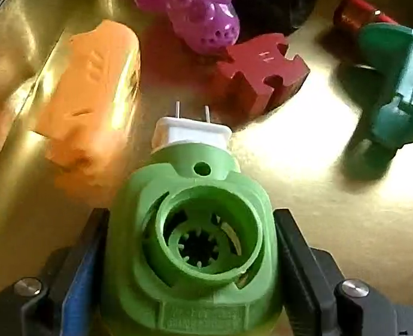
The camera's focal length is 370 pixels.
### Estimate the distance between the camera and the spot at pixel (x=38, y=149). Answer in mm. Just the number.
149

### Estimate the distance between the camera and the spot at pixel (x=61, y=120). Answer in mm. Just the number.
126

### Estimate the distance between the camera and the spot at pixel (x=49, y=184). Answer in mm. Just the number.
142

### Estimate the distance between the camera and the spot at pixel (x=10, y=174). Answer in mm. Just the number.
140

